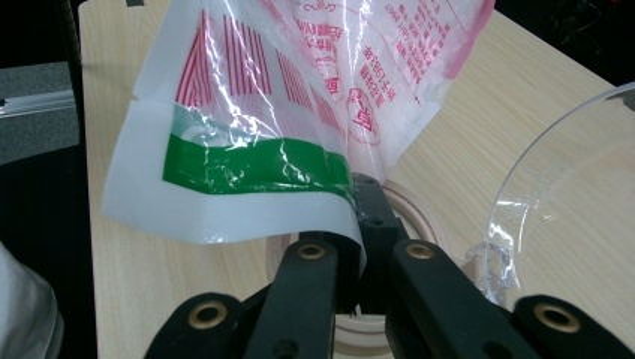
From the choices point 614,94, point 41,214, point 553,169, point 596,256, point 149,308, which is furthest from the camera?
point 41,214

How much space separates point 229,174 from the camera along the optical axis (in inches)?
2.96

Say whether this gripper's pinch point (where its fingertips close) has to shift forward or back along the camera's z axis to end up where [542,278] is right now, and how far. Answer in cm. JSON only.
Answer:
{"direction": "forward", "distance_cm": 12.3}

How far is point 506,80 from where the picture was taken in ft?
1.303

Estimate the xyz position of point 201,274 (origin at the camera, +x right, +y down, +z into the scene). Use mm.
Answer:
(-76, 63, 215)

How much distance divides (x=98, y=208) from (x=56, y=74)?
133.9 cm

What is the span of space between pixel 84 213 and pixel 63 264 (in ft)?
0.177

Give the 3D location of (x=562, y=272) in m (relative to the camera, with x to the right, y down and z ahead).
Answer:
(0.184, 0.069, 0.241)

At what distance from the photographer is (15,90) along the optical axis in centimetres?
114.0

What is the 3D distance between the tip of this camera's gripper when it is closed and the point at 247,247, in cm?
13.7

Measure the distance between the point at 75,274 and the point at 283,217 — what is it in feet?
1.073

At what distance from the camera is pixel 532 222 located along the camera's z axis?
0.124 metres

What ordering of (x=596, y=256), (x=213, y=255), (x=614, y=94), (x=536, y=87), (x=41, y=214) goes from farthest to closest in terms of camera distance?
(x=536, y=87) > (x=41, y=214) > (x=596, y=256) > (x=213, y=255) > (x=614, y=94)

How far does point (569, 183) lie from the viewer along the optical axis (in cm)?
11.9

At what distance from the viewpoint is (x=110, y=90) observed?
0.317 metres

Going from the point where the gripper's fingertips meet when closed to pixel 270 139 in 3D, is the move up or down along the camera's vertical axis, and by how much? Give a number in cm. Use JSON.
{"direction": "up", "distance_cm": 1.8}

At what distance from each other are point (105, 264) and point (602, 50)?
2067mm

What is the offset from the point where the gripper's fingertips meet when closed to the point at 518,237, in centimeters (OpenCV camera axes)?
(6.9, 1.4, 1.2)

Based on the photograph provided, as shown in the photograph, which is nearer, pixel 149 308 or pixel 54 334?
pixel 149 308

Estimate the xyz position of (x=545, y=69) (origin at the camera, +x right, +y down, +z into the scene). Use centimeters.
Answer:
(30.2, -14.6, 42.4)

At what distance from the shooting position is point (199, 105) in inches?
3.05

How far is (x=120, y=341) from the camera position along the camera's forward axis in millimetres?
188

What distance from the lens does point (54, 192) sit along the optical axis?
34.6 cm

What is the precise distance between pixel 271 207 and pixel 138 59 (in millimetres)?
358

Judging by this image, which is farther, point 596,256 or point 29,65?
point 29,65

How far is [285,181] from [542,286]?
0.794 ft

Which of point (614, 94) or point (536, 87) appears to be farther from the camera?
point (536, 87)
